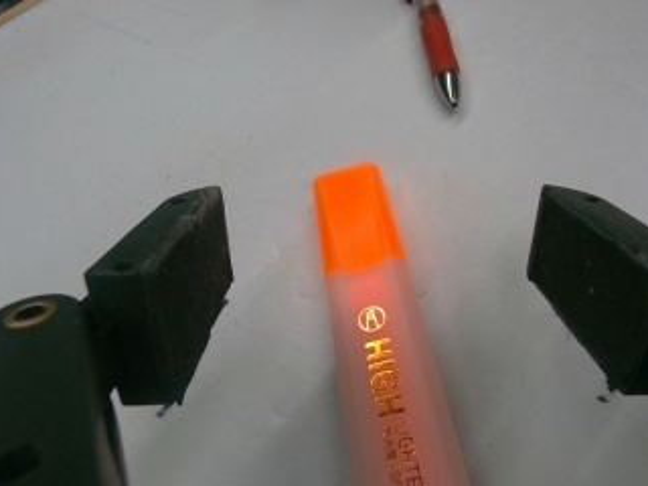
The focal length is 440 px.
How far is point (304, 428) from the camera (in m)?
0.115
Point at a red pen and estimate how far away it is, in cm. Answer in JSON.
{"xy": [432, 19], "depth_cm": 18.9}
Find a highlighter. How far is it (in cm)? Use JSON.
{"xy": [401, 436], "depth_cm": 9.5}
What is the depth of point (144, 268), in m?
0.071
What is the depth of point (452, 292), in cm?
12.7
